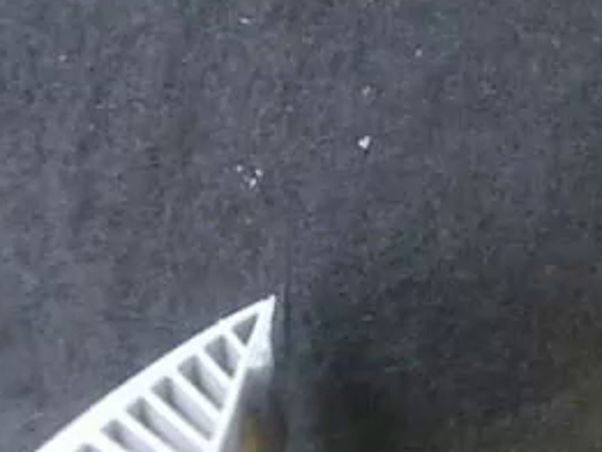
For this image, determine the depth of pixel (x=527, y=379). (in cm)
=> 13 centimetres.
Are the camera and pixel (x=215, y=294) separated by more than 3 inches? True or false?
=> True.
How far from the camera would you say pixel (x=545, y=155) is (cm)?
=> 13 centimetres.
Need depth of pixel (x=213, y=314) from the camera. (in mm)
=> 140 millimetres.
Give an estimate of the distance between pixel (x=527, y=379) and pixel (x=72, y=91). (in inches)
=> 3 inches.
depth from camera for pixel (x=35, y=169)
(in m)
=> 0.14 metres.
